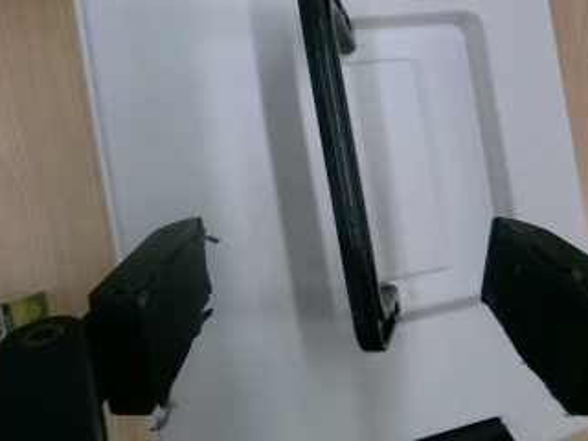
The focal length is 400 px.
Let me know the depth of the handle at 348,184. (Unit: inches) -> 4.1
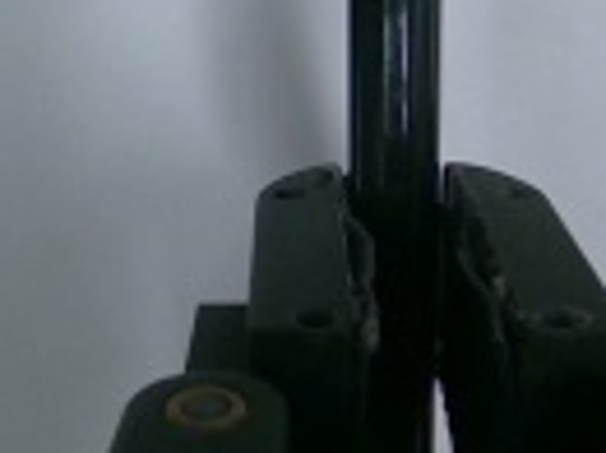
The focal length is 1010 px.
Let me know the depth of point 589,413. (Unit: inches) -> 3.0
